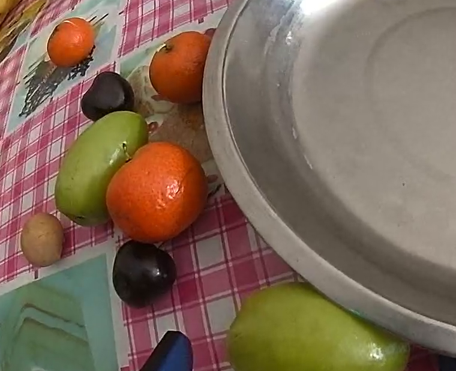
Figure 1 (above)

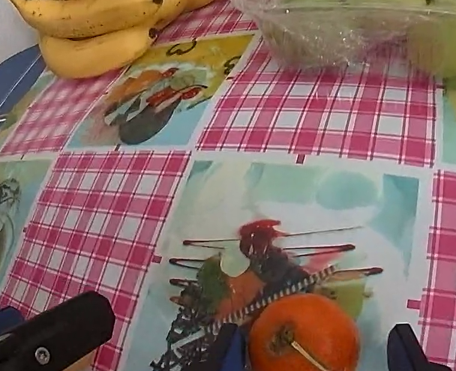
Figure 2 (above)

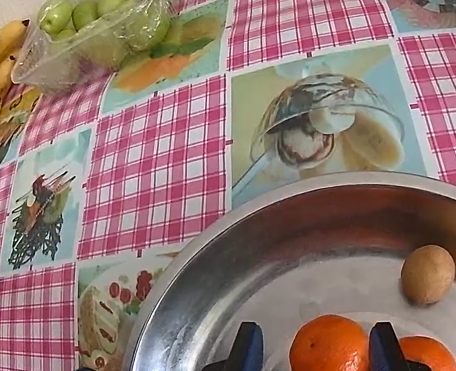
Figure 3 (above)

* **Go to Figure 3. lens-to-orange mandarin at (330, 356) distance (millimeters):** 132
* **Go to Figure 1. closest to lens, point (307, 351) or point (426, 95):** point (307, 351)
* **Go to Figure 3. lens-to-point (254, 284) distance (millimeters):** 185
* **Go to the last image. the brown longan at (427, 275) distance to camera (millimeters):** 137
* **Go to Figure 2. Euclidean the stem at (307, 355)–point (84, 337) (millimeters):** 73
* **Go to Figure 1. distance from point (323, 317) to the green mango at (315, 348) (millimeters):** 9
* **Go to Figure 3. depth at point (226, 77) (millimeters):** 264
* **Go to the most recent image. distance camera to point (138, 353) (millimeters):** 167
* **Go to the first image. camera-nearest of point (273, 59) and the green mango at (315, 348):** green mango at (315, 348)
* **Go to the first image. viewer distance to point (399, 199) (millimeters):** 125
